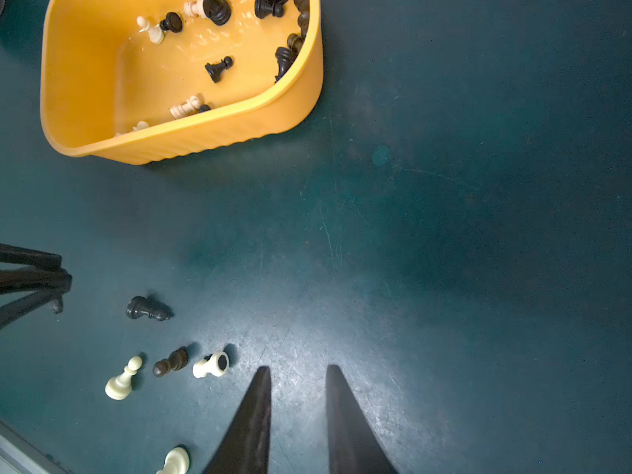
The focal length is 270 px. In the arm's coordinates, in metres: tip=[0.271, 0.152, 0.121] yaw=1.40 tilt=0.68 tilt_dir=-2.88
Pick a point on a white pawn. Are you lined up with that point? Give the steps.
White pawn: pixel (120, 384)
Where the gripper would land if it went straight down: (338, 325)
Error right in the picture ≈ -0.199 m
Error up in the picture ≈ -0.059 m
Picture right, in the arm's axes = (cos(yaw), sin(yaw)) = (cos(1.40), sin(1.40)) = (0.170, 0.985)
Picture up, in the arm's axes = (-sin(yaw), cos(yaw)) = (-0.985, 0.170)
Move = error right × picture right + error up × picture up = -0.199 × (0.170, 0.985) + (-0.059) × (-0.985, 0.170) = (0.024, -0.206) m
Goal = tip + move = (0.271, 0.152) + (0.024, -0.206) = (0.295, -0.054) m
Length of the move = √(0.024² + (-0.206)²) = 0.207 m
Lined up (within 0.02 m)? 0.207 ≥ 0.02, so no
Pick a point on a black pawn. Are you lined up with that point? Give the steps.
Black pawn: pixel (215, 70)
Where the gripper would land if it went straight down: (338, 325)
Error right in the picture ≈ -0.105 m
Error up in the picture ≈ 0.207 m
Picture right, in the arm's axes = (cos(yaw), sin(yaw)) = (cos(1.40), sin(1.40)) = (0.170, 0.985)
Picture up, in the arm's axes = (-sin(yaw), cos(yaw)) = (-0.985, 0.170)
Move = error right × picture right + error up × picture up = -0.105 × (0.170, 0.985) + 0.207 × (-0.985, 0.170) = (-0.222, -0.068) m
Goal = tip + move = (0.271, 0.152) + (-0.222, -0.068) = (0.049, 0.084) m
Length of the move = √((-0.222)² + (-0.068)²) = 0.232 m
Lined up (within 0.02 m)? 0.232 ≥ 0.02, so no
